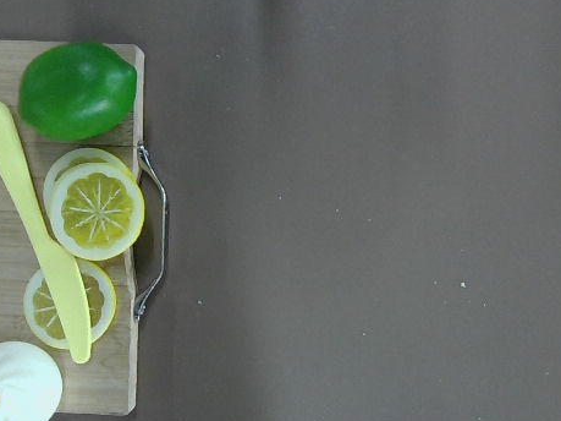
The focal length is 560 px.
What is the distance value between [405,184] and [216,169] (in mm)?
126

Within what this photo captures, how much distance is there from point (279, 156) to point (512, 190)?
0.518 ft

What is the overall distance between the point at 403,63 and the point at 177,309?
0.733ft

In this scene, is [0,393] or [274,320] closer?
[0,393]

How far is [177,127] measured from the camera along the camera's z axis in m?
0.382

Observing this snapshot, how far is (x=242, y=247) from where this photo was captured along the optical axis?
380 mm

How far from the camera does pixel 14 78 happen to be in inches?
14.61

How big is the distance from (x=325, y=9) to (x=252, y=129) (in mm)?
93

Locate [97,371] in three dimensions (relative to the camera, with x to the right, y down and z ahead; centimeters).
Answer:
(-11.9, 10.5, 36.7)

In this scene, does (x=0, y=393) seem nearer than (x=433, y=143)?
Yes

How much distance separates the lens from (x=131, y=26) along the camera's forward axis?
38.4 centimetres

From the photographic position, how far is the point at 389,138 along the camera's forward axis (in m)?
0.376

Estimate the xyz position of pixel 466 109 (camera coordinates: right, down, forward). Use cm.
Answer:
(12.4, -6.7, 37.4)

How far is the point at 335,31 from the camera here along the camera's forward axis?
0.378 metres

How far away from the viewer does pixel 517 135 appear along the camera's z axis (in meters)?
0.373

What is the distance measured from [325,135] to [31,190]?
0.191 m

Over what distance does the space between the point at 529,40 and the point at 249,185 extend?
0.209m

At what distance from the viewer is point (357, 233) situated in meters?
0.377

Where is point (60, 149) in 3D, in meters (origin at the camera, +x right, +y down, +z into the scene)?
(-0.140, -0.038, 0.368)

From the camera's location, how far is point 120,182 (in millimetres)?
351
